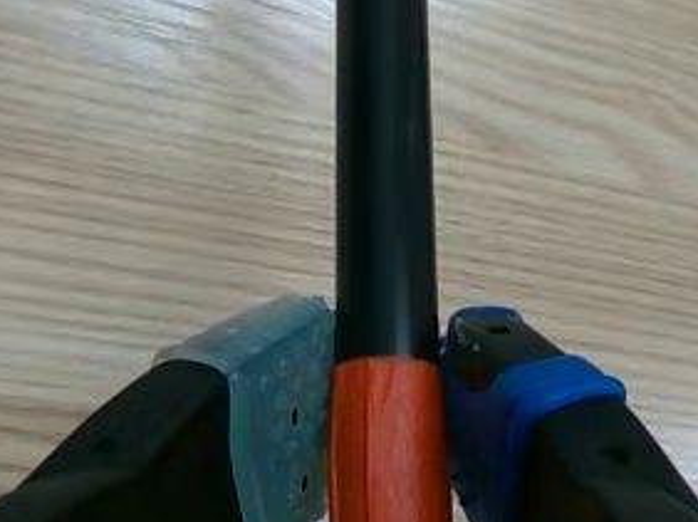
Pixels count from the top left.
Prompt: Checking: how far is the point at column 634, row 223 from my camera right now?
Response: approx. 25.9 cm

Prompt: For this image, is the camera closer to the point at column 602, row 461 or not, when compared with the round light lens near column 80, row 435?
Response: not in the image

